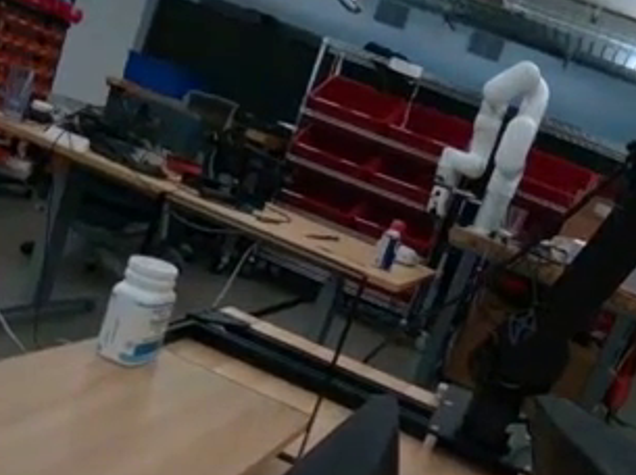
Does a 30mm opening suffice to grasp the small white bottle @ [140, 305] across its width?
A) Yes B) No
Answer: B) No
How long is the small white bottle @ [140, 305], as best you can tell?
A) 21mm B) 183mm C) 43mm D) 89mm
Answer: D) 89mm
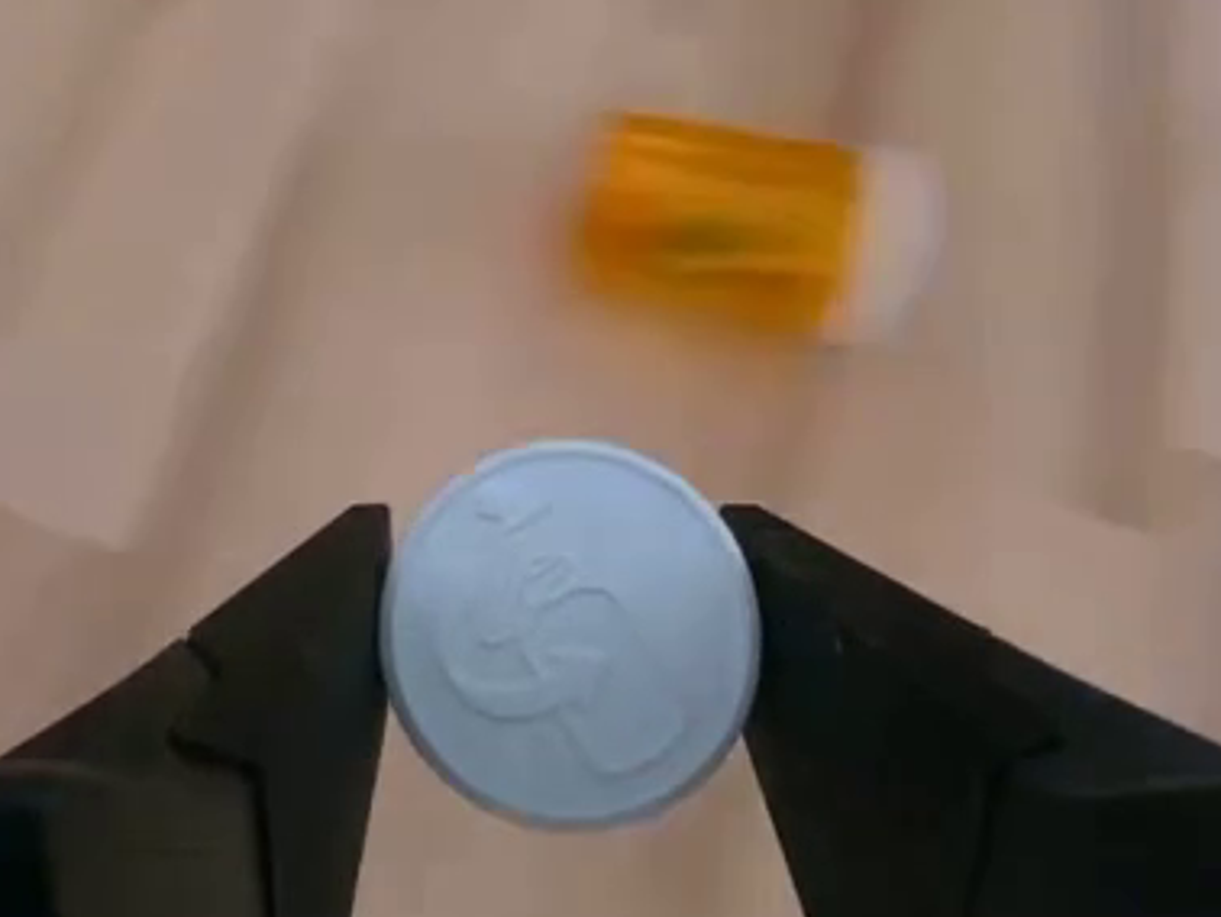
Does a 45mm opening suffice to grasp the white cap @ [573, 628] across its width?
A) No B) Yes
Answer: B) Yes
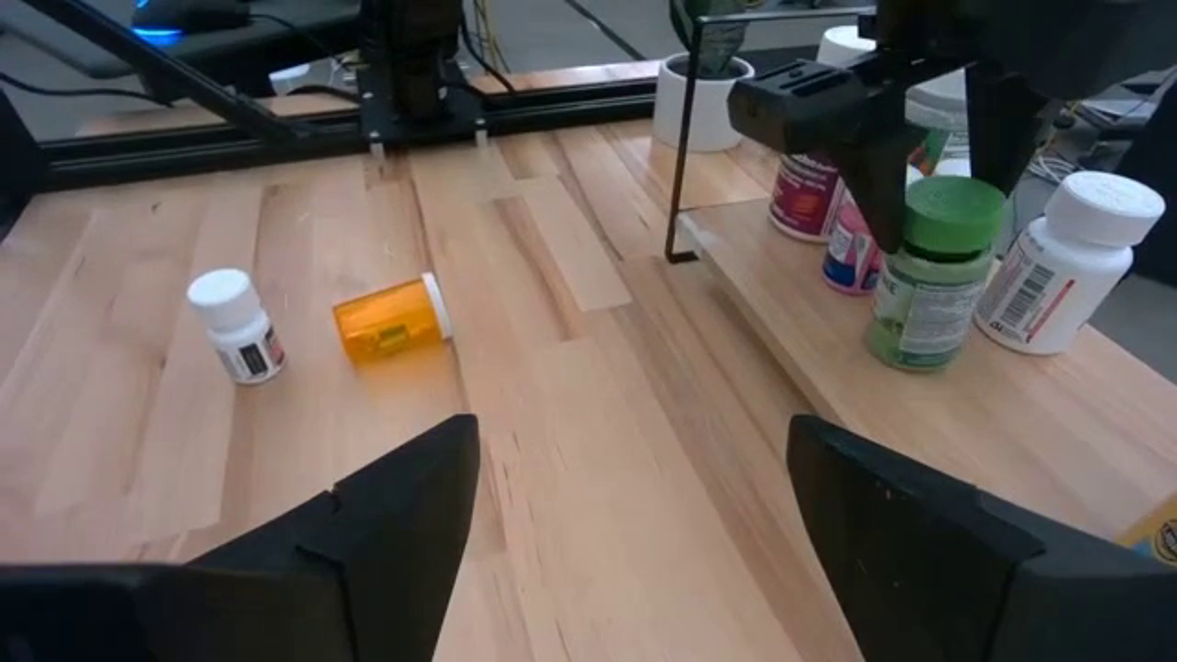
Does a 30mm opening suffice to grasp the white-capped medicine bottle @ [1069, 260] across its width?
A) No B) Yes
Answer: A) No
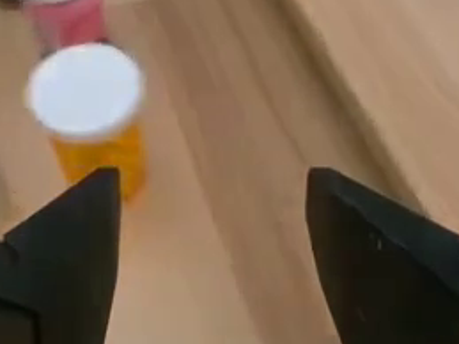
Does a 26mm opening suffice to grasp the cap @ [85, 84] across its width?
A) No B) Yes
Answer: A) No
